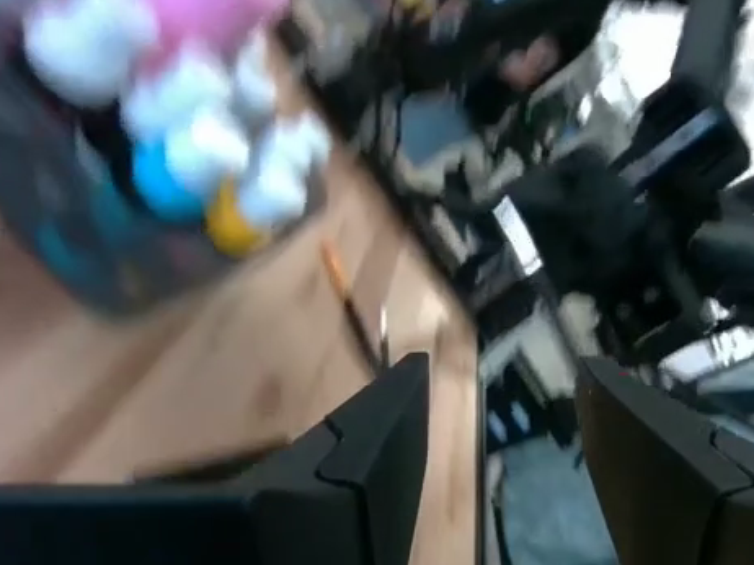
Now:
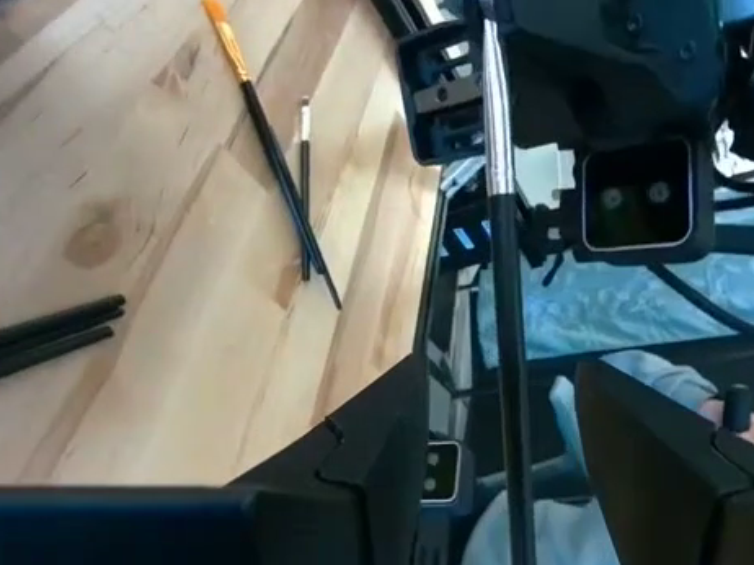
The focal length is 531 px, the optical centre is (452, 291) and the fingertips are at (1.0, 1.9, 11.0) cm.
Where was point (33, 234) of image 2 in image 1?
[238, 391]
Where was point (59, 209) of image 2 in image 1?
[251, 378]
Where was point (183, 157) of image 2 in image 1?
[313, 346]
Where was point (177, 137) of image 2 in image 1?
[309, 333]
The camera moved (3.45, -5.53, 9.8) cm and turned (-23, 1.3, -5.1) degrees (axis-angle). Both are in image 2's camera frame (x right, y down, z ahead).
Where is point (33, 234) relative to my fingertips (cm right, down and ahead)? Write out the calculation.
Match in image 1: (238, 391)
Lens distortion: small
With the camera's turn undone = (238, 391) rotated by (23, -1.3, 5.1) degrees = (222, 154)
Disparity in x = 222 - 33 = 189 px
Pixels from centre = 222 - 452 = -230 px
Depth = (focal length · move right - pixels from centre · move ahead) / disparity = (531 · 3.45 - (-230) · 9.8) / 189 = (1831.95 - (-2254)) / 189 = 4085.95 / 189 = 21.6 cm
Right of the camera ≈ -17.3 cm
Down from the camera ≈ -2.4 cm
From the fingertips = (right, down, depth) - fingertips = (-17.3, -2.4, 21.6) - (1.0, 1.9, 11.0) = (-18.3, -4.3, 10.6) cm
Would closing now pinch that exact spot? no
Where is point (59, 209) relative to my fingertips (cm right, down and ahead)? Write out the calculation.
Match in image 1: (251, 378)
Lens distortion: small
With the camera's turn undone = (251, 378) rotated by (23, -1.3, 5.1) degrees = (235, 142)
Disparity in x = 235 - 59 = 176 px
Pixels from centre = 235 - 452 = -217 px
Depth = (focal length · move right - pixels from centre · move ahead) / disparity = (531 · 3.45 - (-217) · 9.8) / 176 = (1831.95 - (-2126.6)) / 176 = 3958.55 / 176 = 22.5 cm
Right of the camera ≈ -16.9 cm
Down from the camera ≈ -3.5 cm
From the fingertips = (right, down, depth) - fingertips = (-16.9, -3.5, 22.5) - (1.0, 1.9, 11.0) = (-17.9, -5.4, 11.5) cm
Would closing now pinch that exact spot? no
